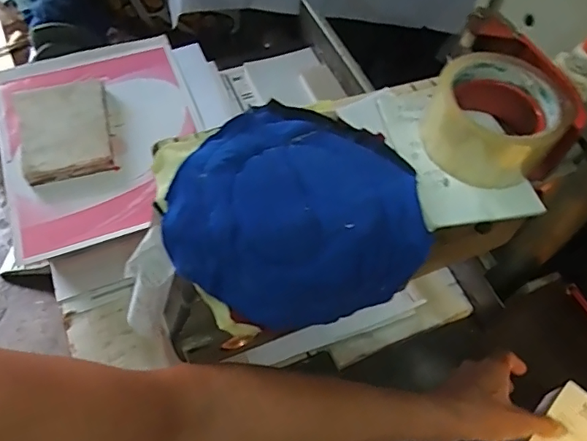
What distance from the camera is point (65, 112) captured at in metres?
0.618

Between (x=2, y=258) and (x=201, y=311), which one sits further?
(x=2, y=258)

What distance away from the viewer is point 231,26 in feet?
3.985

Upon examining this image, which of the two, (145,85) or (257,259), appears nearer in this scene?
(257,259)

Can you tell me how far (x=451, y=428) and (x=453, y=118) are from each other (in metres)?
0.276

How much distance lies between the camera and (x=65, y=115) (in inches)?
24.24

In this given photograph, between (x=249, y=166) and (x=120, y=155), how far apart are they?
1.031 feet

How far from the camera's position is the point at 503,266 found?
1.935ft

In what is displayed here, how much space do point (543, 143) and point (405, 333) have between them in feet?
1.048

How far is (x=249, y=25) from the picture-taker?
1.226 m

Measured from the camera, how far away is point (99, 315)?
62.0 centimetres

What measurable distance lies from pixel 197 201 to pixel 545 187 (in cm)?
30.8

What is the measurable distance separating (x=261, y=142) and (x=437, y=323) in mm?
358

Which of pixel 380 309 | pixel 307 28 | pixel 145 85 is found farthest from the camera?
pixel 307 28

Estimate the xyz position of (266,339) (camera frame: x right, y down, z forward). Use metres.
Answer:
(-0.027, 0.118, 0.492)

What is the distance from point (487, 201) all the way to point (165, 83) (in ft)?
1.517

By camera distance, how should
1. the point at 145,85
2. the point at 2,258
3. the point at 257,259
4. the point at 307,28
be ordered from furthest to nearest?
the point at 2,258
the point at 307,28
the point at 145,85
the point at 257,259

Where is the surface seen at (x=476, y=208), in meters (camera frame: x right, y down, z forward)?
(0.133, -0.009, 0.360)

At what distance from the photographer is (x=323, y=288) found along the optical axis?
13.58 inches

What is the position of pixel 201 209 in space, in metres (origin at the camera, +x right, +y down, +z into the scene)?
(-0.063, -0.008, 0.341)

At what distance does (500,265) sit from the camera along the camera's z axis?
23.20 inches

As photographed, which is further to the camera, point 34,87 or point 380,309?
point 34,87

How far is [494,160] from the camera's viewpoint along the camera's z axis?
0.364m
